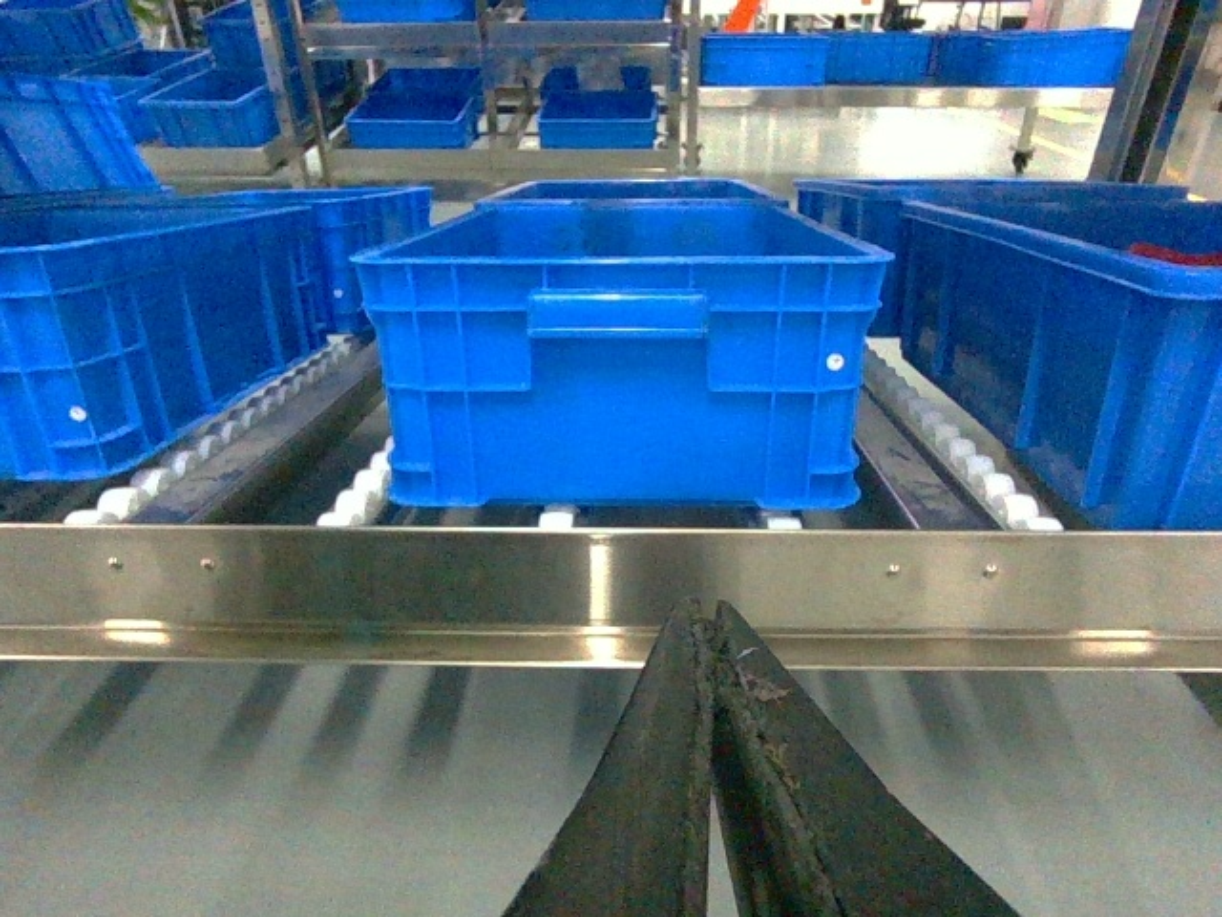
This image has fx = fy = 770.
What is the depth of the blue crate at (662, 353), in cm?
47.3
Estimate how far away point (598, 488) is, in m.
0.509
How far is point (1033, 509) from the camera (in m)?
0.493
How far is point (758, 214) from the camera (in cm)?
85.6
